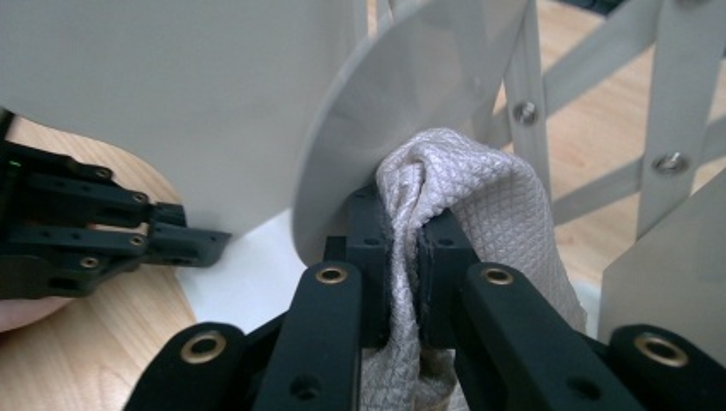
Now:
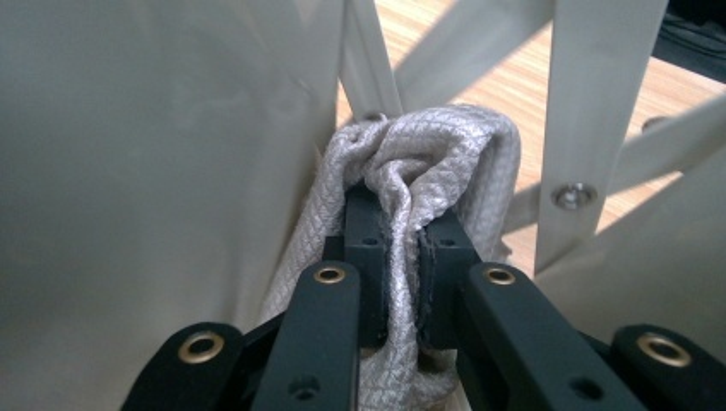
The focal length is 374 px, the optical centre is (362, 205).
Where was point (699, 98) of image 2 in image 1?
out of view
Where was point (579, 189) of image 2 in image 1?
[676, 157]
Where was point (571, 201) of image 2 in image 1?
[669, 169]
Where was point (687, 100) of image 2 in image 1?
out of view
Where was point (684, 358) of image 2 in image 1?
on the gripper
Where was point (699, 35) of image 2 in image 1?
out of view
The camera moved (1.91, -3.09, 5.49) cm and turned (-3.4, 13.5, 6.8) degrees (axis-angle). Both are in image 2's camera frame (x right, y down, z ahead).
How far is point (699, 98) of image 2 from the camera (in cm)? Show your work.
In image 1: out of view, so can't triangulate
Depth by eye ≈ 26.1 cm
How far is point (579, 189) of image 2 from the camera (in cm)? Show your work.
In image 1: (676, 157)
Lens distortion: small
Without the rotation = (676, 157) rotated by (3.4, -13.5, -6.8) degrees = (544, 115)
Disparity in y = 115 − 189 = -74 px
Pixels from centre = 115 − 205 = -90 px
Depth = (focal length × move down − pixels from centre × move ahead) / disparity = (374 × (-3.09) − (-90) × 5.49) / (-74) = (-1155.66 − (-494.1)) / (-74) = -661.56 / (-74) = 8.9 cm
